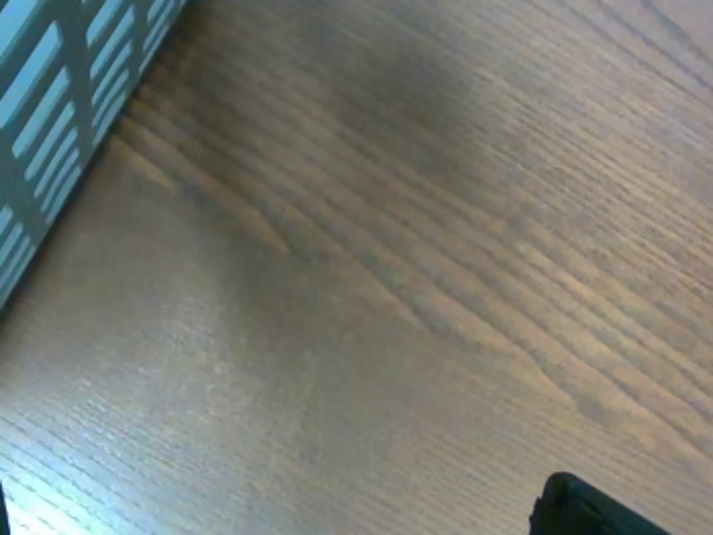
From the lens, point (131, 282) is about 11.7 in away.
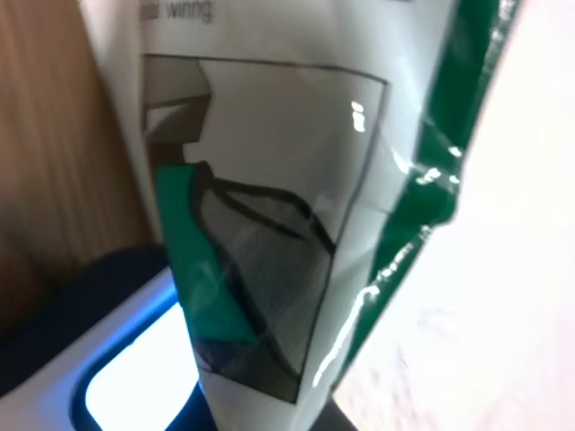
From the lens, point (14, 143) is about 7.1 in away.
